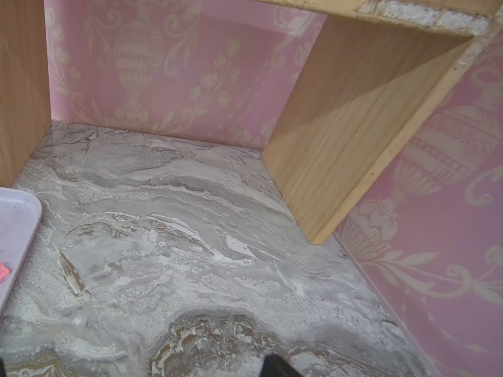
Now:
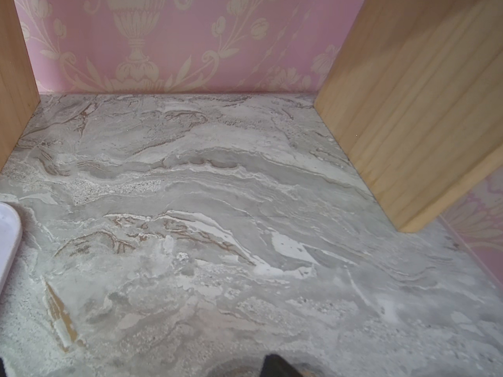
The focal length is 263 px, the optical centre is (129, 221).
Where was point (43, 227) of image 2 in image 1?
[57, 214]
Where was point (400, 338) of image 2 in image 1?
[305, 305]
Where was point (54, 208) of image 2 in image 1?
[65, 202]
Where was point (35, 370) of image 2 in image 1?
[53, 306]
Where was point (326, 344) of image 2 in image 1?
[257, 305]
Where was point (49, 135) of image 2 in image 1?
[59, 151]
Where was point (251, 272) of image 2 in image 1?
[211, 258]
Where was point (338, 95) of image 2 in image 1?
[275, 151]
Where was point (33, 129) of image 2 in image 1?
[46, 144]
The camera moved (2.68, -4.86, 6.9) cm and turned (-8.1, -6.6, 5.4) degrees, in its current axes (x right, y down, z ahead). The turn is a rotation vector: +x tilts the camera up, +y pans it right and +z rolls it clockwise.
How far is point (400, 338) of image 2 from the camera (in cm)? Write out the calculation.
In image 1: (305, 305)
Lens distortion: small, but non-square pixels can throw off triangulation
Estimated depth: about 17.2 cm
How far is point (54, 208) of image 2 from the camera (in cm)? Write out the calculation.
In image 1: (65, 202)
Lens distortion: small
With the camera's turn undone = (65, 202) rotated by (8.1, 6.6, -5.4) degrees = (92, 170)
Shift in x = 92 - 54 = 38 px
Pixels from centre = 92 - 129 = -37 px
Depth = (focal length * move right - pixels from centre * move ahead) / shift = (263 * 2.68 - (-37) * 6.9) / 38 = (704.84 - (-255.3)) / 38 = 960.14 / 38 = 25.3 cm
